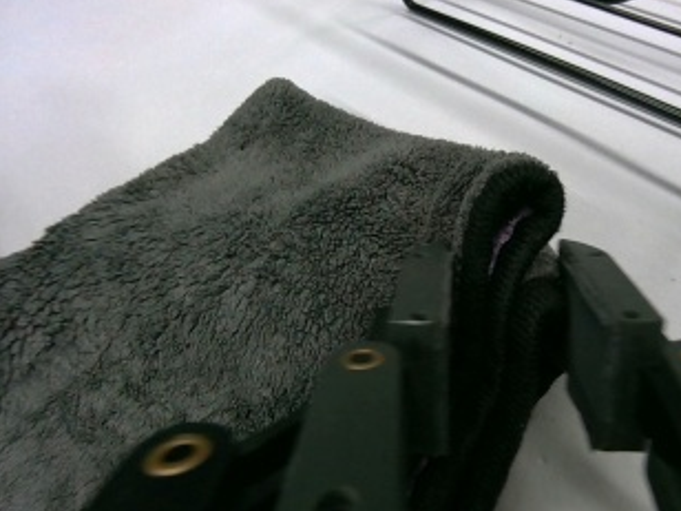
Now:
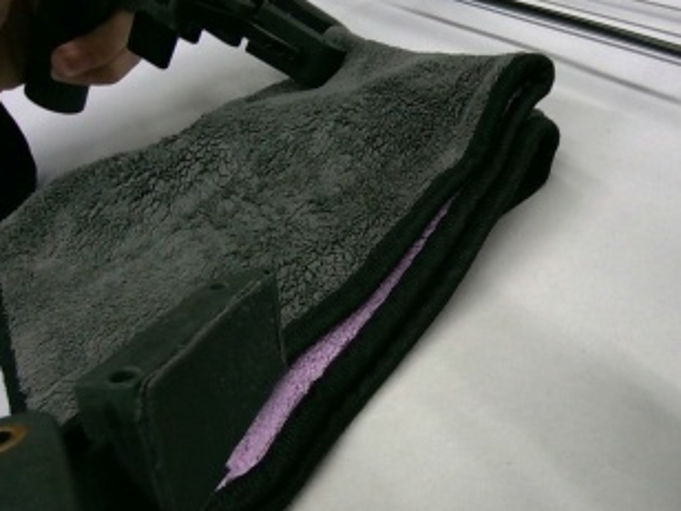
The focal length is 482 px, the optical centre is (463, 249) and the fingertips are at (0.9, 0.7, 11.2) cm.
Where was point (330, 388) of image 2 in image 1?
out of view
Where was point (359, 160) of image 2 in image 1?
[298, 346]
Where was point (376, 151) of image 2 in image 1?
[325, 331]
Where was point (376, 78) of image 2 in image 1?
[322, 190]
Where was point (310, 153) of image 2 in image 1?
[221, 331]
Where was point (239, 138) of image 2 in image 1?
[107, 291]
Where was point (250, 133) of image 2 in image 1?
[124, 285]
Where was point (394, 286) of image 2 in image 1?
out of view
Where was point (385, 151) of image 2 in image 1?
[339, 332]
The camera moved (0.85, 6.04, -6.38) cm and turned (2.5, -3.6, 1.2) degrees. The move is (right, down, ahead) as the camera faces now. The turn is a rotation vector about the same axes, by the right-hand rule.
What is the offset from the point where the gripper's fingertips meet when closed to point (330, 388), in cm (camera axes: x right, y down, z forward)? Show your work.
In image 1: out of view, so can't triangulate
Estimated depth ≈ 14.3 cm
Right of the camera = (x − centre x) × depth ÷ focal length = (330 − 463) × 14.3 ÷ 482 = -3.9 cm
Down from the camera = (y − centre y) × depth ÷ focal length = (388 − 249) × 14.3 ÷ 482 = 4.1 cm
From the fingertips = (right, down, depth) − fingertips = (-3.9, 4.1, 14.3) − (0.9, 0.7, 11.2) = (-4.8, 3.4, 3.1) cm
Would the fingertips close on that exact spot? no
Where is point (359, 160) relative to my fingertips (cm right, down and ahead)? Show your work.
In image 1: (298, 346)
Lens distortion: small
Without the rotation = (298, 346) rotated by (-2.5, 3.6, -1.2) degrees = (332, 369)
Parallax in y = 369 − 160 = 209 px
Pixels from centre = 369 − 249 = 120 px
Depth = (focal length × move down − pixels from centre × move ahead) ÷ parallax = (482 × 6.04 − 120 × (-6.38)) ÷ 209 = (2911.28 − (-765.6)) ÷ 209 = 3676.88 ÷ 209 = 17.6 cm
Right of the camera = (x − centre x) × depth ÷ focal length = (359 − 463) × 17.6 ÷ 482 = -3.8 cm
Down from the camera = (y − centre y) × depth ÷ focal length = (160 − 249) × 17.6 ÷ 482 = -3.2 cm
From the fingertips = (right, down, depth) − fingertips = (-3.8, -3.2, 17.6) − (0.9, 0.7, 11.2) = (-4.7, -3.9, 6.4) cm
Would the fingertips close on that exact spot? no
